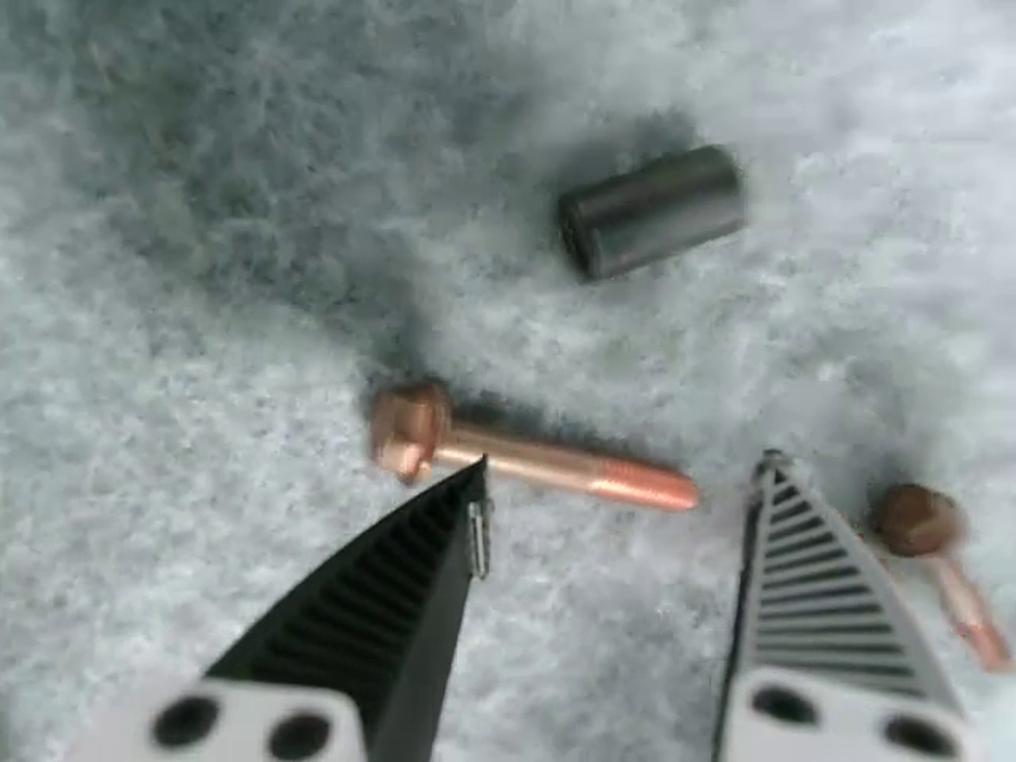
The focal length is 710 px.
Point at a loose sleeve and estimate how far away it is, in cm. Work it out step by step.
Position in the image: (651, 211)
Endpoints: (566, 243), (742, 179)
Size in pixels = sqrt((742 - 566)^2 + (243 - 179)^2) = 187 px
Actual size ≈ 3.6 cm
Distance from the camera = focal length * actual size / size in pixels = 710 * 3.6 / 187 = 13.7 cm
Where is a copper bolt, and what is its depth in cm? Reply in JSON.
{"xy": [532, 461], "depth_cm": 14.6}
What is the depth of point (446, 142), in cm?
13.3
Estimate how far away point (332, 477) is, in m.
0.140
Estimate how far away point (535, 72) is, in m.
0.135
